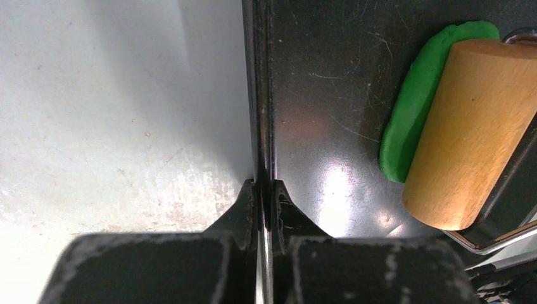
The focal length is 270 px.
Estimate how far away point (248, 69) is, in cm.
11.6
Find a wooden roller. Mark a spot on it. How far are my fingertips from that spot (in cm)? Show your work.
Where the fingertips would meet: at (265, 185), depth ≈ 14.9 cm
Wooden roller: at (484, 107), depth ≈ 12.5 cm
Ahead = object depth − fingertip depth = 12.5 − 14.9 = -2.4 cm
Right of the fingertips ≈ 10.1 cm
Down from the fingertips ≈ -3.9 cm
Total distance = √(ahead² + right² + down²) = √((-2.4)² + 10.1² + (-3.9)²) = 11.1 cm
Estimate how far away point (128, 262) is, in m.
0.032
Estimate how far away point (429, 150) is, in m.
0.149
